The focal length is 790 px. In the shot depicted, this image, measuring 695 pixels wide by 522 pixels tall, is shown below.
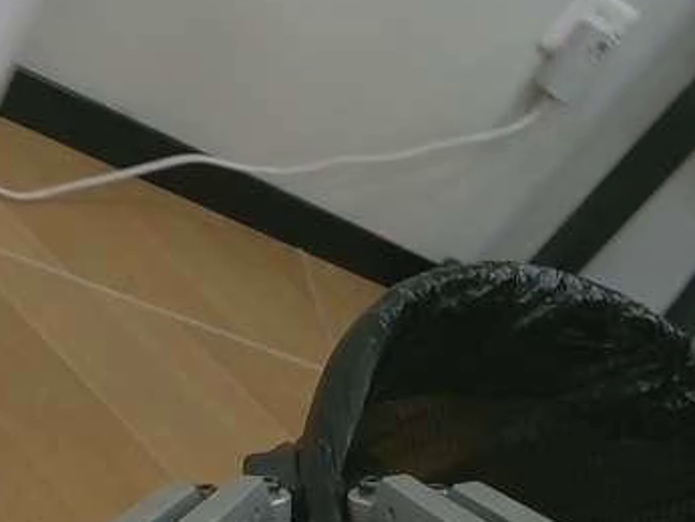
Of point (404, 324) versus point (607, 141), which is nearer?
point (404, 324)

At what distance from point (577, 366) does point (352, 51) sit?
655 mm

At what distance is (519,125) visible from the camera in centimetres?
96.9

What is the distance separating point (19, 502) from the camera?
46.2 cm

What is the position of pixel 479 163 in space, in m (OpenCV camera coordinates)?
(0.159, -0.119, 0.996)

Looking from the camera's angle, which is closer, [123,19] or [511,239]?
[123,19]

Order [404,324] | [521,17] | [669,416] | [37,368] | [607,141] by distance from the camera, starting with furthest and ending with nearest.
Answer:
[607,141] > [521,17] > [37,368] > [669,416] > [404,324]

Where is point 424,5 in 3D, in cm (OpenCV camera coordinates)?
(8.0, -27.2, 86.2)

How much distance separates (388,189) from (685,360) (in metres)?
0.721

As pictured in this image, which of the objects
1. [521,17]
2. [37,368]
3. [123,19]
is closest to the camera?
[37,368]

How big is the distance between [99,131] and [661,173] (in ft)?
2.015

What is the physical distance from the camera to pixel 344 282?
1.001 meters

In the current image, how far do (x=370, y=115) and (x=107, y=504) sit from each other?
1.838 ft

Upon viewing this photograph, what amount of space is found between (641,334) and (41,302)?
0.488 metres

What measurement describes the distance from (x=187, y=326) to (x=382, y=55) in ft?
1.236

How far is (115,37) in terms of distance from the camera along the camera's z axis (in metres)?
0.798

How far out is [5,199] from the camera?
0.699 metres

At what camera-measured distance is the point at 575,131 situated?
1.003m

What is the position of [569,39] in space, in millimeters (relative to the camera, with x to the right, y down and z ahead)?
(242, -244, 907)

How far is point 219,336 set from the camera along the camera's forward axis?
2.419 feet

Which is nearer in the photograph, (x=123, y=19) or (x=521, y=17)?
(x=123, y=19)

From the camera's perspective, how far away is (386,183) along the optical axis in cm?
97.9

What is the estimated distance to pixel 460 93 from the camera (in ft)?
3.058
